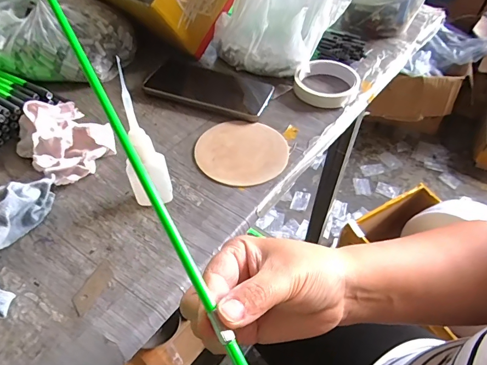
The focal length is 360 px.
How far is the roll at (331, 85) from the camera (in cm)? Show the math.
Edges: (293, 84), (360, 84)
Physical span ≈ 9.2 cm
Apparent span = 360 - 293 = 67 px
Distance = focal length * physical span / apparent span = 360 * 9.2 / 67 = 49.4 cm
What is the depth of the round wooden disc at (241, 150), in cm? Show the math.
Edges: (193, 154), (289, 154)
Physical span ≈ 11.2 cm
Apparent span = 289 - 193 = 96 px
Distance = focal length * physical span / apparent span = 360 * 11.2 / 96 = 42.0 cm
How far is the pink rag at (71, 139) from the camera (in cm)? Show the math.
Edges: (15, 149), (116, 149)
Physical span ≈ 11.1 cm
Apparent span = 116 - 15 = 101 px
Distance = focal length * physical span / apparent span = 360 * 11.1 / 101 = 39.6 cm
